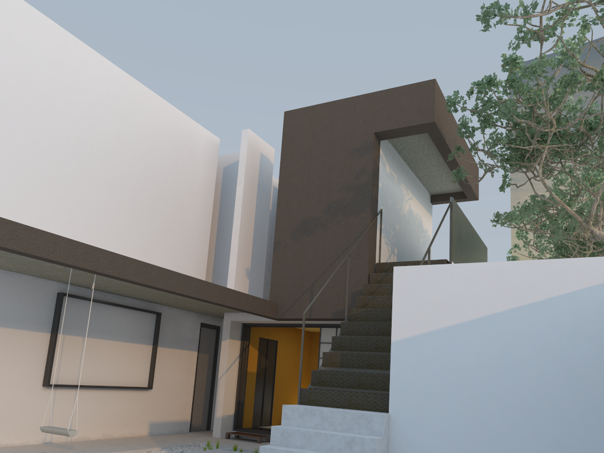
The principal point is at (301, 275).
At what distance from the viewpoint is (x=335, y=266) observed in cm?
826

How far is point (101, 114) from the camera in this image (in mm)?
8054

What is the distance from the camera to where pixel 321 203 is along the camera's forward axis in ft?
28.3

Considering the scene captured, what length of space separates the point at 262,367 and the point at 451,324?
5822 mm

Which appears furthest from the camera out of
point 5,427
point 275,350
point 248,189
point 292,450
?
point 275,350

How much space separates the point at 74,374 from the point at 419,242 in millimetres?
6761

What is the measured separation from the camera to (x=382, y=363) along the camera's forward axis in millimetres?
6067

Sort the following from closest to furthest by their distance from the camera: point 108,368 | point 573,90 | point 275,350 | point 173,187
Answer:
point 573,90
point 108,368
point 173,187
point 275,350

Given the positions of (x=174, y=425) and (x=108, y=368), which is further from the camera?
(x=174, y=425)

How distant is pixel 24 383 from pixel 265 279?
605 centimetres

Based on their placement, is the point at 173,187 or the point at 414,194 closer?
the point at 173,187

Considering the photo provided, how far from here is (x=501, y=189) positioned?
8.23m

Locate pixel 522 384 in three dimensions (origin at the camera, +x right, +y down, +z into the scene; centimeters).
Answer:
(199, 98, 469)

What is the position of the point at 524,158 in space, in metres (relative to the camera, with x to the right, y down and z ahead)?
(3.08, -1.62, 7.21)

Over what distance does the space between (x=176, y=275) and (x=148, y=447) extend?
2.60 m

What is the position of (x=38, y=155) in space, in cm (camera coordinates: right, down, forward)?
(-359, -164, 708)

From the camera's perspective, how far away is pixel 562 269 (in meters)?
4.73

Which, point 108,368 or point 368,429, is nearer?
point 368,429

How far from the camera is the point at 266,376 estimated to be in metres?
10.4

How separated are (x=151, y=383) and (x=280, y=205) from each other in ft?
12.1

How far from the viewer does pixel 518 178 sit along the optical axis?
63.4 ft

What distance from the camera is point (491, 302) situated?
196 inches

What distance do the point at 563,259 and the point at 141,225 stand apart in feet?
21.2
